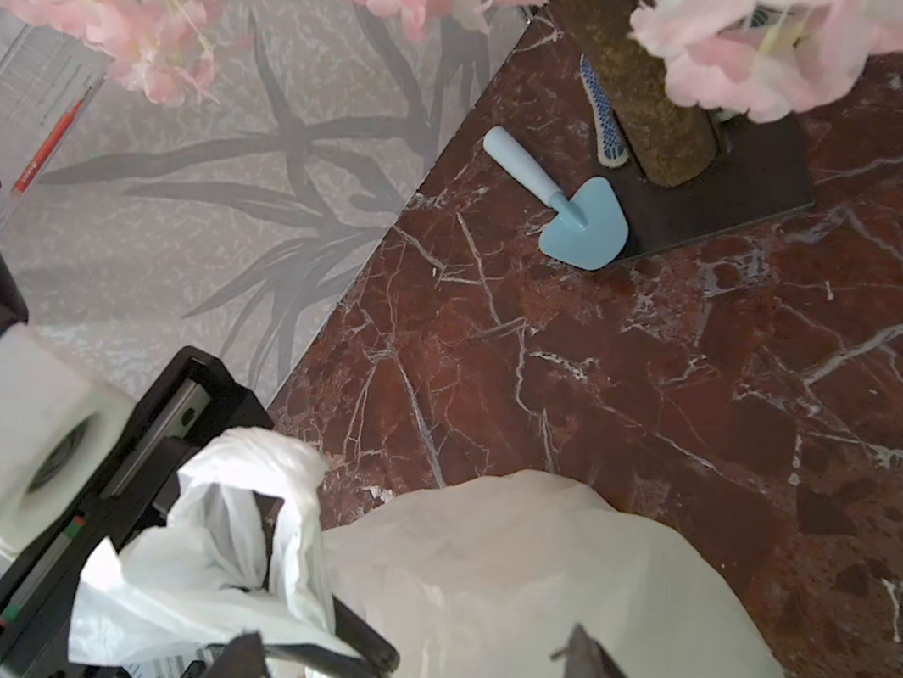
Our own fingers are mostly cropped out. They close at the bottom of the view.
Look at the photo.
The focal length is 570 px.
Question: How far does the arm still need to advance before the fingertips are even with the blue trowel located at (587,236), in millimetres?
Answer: 397

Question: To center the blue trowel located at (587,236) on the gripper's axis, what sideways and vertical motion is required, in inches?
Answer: 5.7 to the right / 2.2 down

